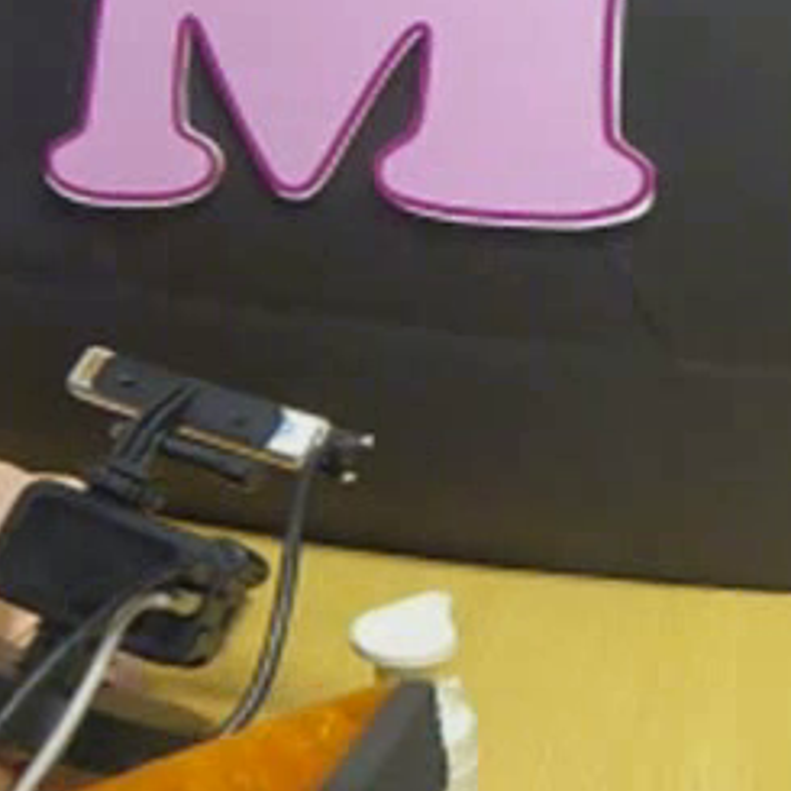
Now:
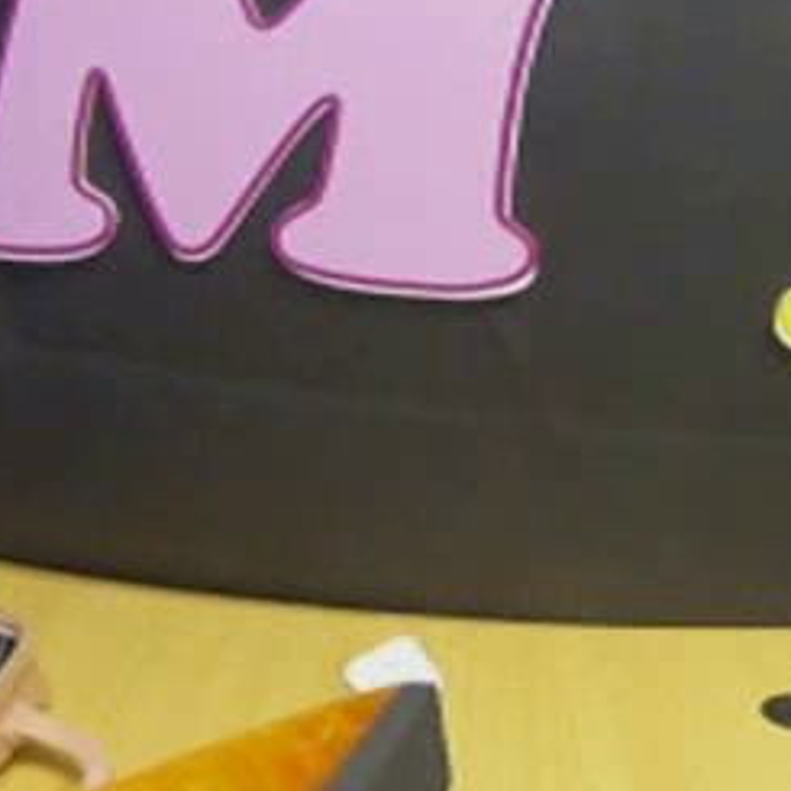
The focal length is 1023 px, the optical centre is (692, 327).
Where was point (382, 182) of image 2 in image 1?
[482, 108]
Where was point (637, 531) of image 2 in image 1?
[789, 486]
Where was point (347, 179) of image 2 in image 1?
[445, 107]
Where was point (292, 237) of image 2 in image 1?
[395, 170]
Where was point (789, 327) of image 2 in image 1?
out of view
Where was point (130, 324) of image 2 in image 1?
[248, 268]
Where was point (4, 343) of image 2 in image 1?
[131, 293]
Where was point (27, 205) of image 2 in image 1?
[135, 152]
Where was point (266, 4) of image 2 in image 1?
out of view
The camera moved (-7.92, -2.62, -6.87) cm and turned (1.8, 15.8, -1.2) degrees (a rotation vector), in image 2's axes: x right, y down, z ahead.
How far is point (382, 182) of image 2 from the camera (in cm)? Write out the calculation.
Same point in image 1: (482, 108)
Lens distortion: too large to triangulate
Depth ≈ 56.7 cm
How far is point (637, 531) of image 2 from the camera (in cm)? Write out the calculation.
Same point in image 1: (789, 486)
Lens distortion: too large to triangulate
Depth ≈ 70.1 cm
